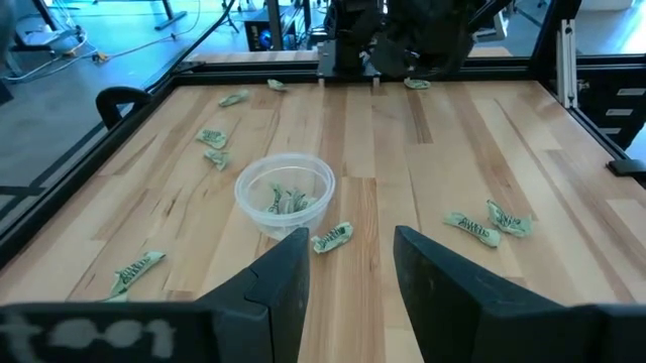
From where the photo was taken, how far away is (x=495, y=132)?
19.80 inches

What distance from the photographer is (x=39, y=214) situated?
38.8 cm

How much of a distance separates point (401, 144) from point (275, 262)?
435 mm

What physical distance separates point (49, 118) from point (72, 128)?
0.32m

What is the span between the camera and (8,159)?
83.21 inches

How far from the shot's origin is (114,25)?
422.5 cm

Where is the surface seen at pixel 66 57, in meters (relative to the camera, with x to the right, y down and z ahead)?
(-2.846, -1.401, 3.548)

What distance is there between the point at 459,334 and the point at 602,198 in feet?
1.45

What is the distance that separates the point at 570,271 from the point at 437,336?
0.32 m

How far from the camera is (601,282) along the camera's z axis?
303 mm

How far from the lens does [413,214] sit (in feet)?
1.24

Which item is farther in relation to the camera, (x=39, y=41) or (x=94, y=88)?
(x=39, y=41)

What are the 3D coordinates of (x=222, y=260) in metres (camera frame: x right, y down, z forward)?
(-0.107, 0.078, 0.340)

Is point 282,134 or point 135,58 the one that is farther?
point 135,58

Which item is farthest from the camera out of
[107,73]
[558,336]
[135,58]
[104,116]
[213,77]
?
[135,58]

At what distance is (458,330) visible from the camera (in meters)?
0.07

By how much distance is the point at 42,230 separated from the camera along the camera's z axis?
38.3cm

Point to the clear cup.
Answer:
(285, 194)
